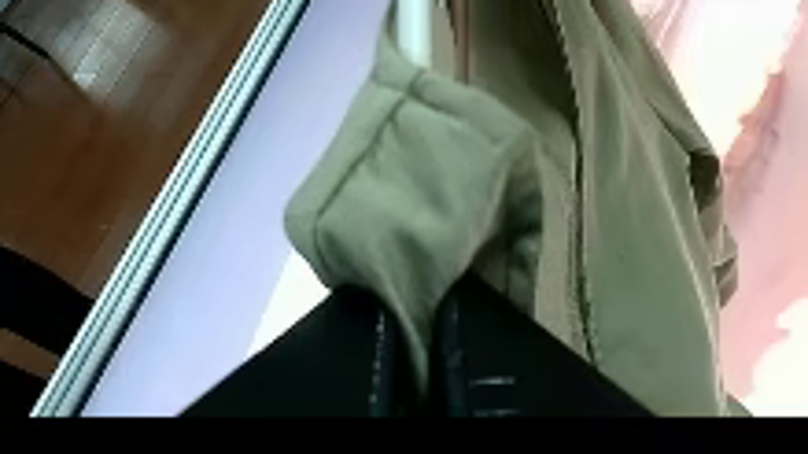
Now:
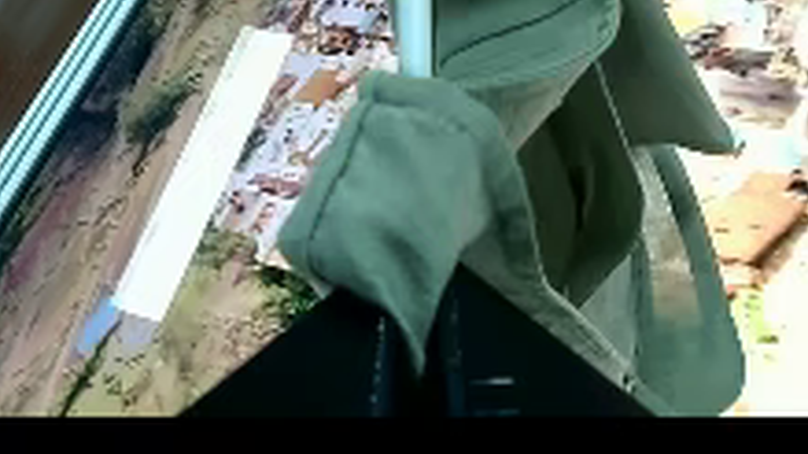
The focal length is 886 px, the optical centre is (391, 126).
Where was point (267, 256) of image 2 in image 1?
hidden
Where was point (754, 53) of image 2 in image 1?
out of view
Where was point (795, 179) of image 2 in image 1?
out of view
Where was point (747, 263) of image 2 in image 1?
out of view
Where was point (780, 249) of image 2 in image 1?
out of view
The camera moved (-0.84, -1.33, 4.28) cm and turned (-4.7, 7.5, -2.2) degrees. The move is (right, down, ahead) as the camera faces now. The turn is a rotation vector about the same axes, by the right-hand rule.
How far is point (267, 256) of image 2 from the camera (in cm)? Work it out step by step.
In image 1: hidden, so can't triangulate
Depth ≈ 76.7 cm
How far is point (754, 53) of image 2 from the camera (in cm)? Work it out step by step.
In image 1: out of view, so can't triangulate
Depth ≈ 69.7 cm
